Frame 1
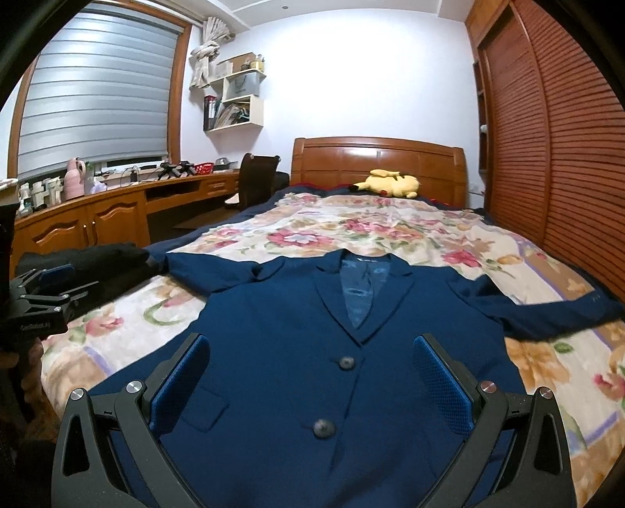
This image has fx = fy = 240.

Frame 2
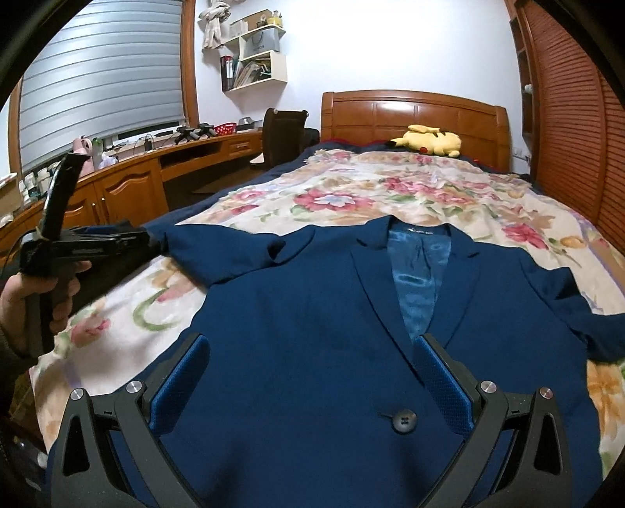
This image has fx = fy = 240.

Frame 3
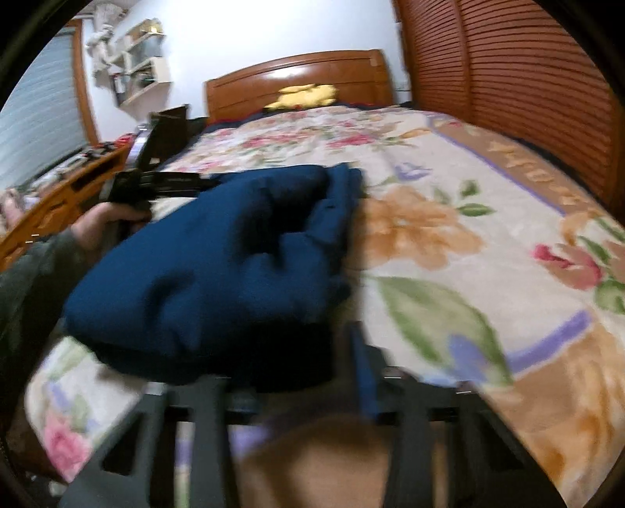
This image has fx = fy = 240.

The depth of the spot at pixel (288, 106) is 50.7 inches.
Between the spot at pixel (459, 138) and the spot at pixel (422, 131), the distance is 4.7 inches.
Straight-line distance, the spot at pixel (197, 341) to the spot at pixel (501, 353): 6.4 inches.
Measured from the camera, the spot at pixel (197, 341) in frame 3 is 3.5 inches away.
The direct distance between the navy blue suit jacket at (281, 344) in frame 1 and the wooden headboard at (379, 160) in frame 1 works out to 68.9 inches.
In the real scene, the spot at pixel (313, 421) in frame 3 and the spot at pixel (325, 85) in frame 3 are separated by 67.9 inches, point to point.
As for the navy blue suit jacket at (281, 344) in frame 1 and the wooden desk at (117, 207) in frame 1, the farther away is the wooden desk.
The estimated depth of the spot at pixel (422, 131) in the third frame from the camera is 19.5 inches.
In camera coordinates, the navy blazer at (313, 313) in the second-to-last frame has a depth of 9.1 inches.
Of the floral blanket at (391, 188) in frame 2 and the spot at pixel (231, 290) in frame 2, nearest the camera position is the spot at pixel (231, 290) in frame 2.
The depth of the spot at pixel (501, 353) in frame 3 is 4.1 inches.
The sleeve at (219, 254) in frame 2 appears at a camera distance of 13.7 inches.
